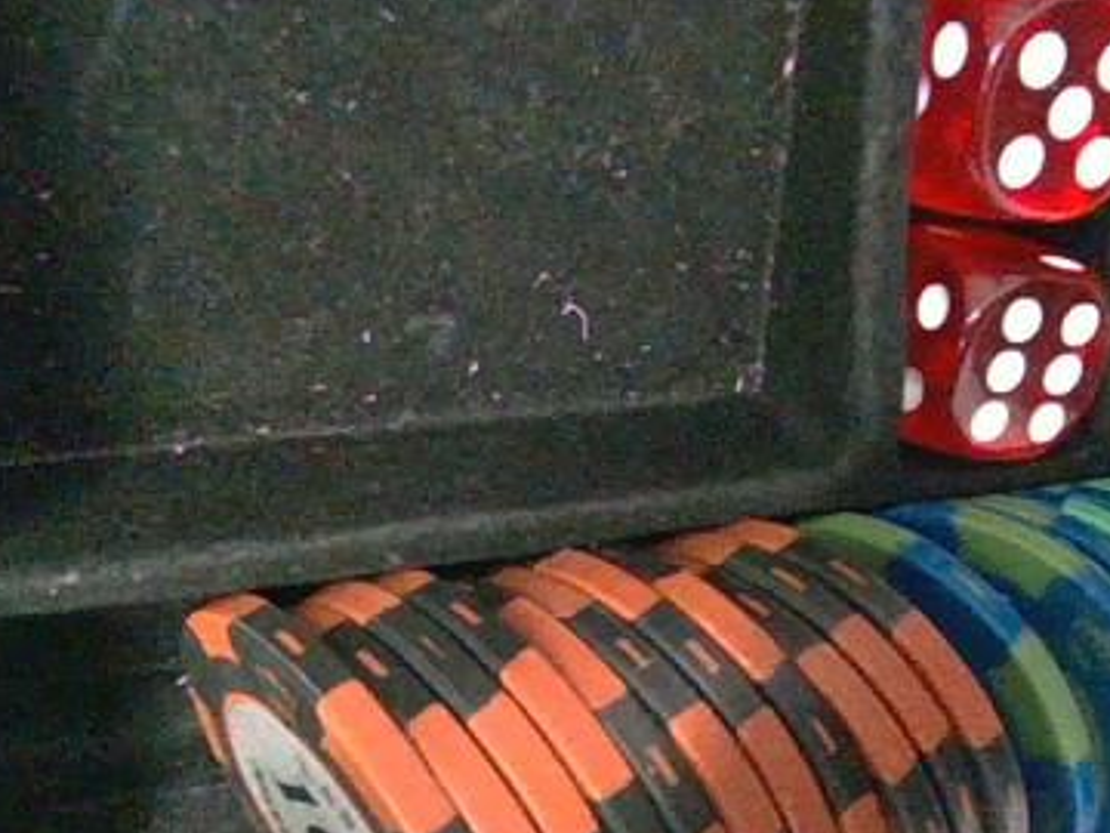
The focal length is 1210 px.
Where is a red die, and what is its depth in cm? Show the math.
Pixel: (1006, 316)
Opposite edges: (1003, 461), (1012, 236)
Size in pixels = sqrt((1012 - 1003)^2 + (461 - 236)^2) = 225 px
True size ≈ 2.0 cm
Distance from the camera = focal length * true size / size in pixels = 1210 * 2.0 / 225 = 10.8 cm
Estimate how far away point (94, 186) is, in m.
0.085
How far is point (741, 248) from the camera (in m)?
0.104
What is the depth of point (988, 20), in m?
0.093
